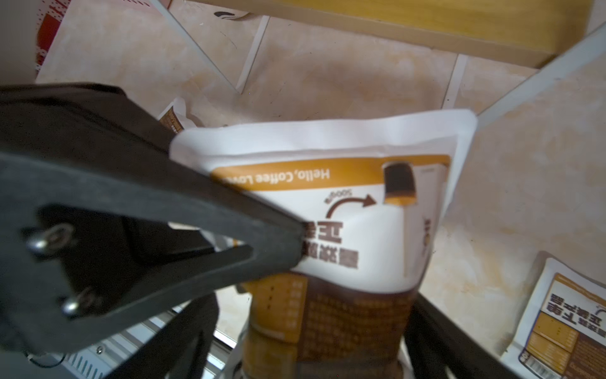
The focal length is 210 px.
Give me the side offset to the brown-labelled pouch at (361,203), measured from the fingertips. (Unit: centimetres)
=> 1.7 cm to the right.
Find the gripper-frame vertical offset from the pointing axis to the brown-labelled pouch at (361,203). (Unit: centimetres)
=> 5.3 cm up.
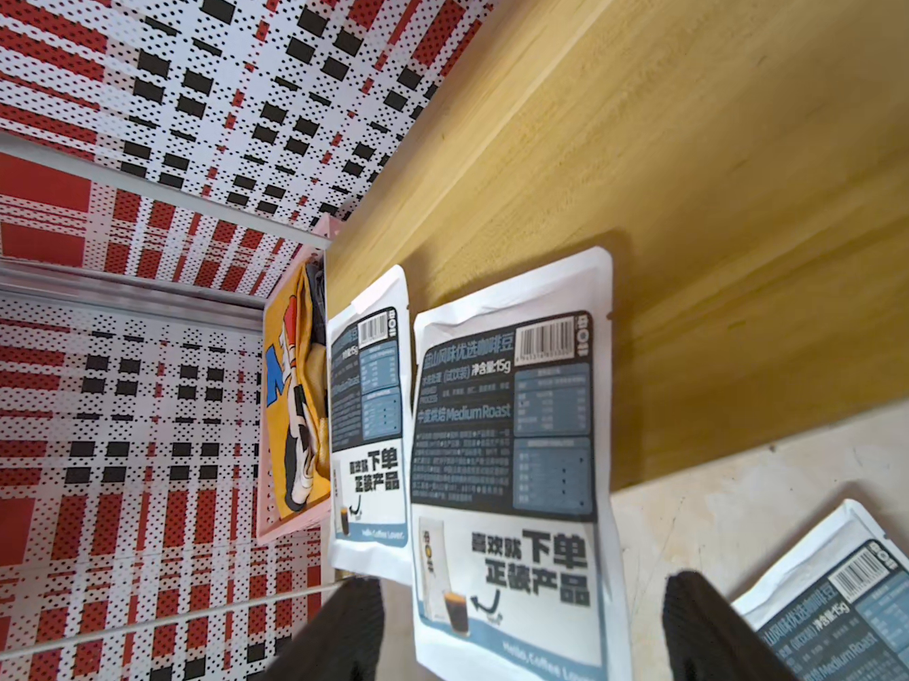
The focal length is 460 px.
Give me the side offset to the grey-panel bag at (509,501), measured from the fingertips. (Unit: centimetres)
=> 0.3 cm to the left.
